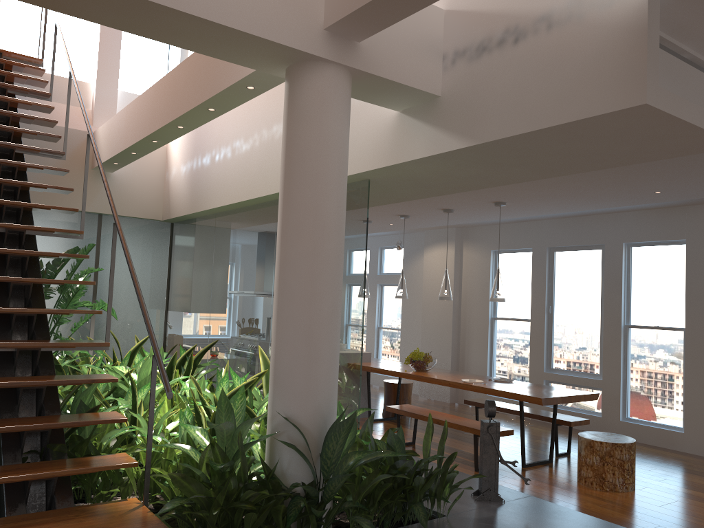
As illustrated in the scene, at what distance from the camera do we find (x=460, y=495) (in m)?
3.20

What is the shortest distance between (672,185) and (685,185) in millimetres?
102

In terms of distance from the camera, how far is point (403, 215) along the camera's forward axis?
7.21 m

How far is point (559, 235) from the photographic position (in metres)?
8.11

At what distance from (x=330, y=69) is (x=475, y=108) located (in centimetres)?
75

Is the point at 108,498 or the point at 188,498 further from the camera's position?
the point at 108,498

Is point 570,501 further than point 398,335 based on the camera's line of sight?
No

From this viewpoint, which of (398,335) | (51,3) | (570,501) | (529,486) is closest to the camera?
(51,3)

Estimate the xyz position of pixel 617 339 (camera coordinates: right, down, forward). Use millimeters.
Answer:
(3197, 908, 7354)

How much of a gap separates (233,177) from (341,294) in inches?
107

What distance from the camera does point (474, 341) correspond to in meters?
9.18

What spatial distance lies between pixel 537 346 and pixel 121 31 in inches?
251

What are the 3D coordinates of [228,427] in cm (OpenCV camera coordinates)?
(-54, 72, 267)

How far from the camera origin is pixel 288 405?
2749 millimetres

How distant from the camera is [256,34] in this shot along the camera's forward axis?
2.60 meters

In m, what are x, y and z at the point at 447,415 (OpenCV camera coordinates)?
(0.95, 1.51, 6.06)

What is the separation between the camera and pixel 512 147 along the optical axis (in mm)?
3040

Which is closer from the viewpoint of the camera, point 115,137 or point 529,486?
point 529,486

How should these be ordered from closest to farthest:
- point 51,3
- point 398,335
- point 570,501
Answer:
point 51,3 < point 570,501 < point 398,335

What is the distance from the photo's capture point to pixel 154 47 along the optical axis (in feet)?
26.5

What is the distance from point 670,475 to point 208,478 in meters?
4.76

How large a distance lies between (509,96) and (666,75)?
68 cm

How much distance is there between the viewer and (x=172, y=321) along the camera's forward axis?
6.62 metres
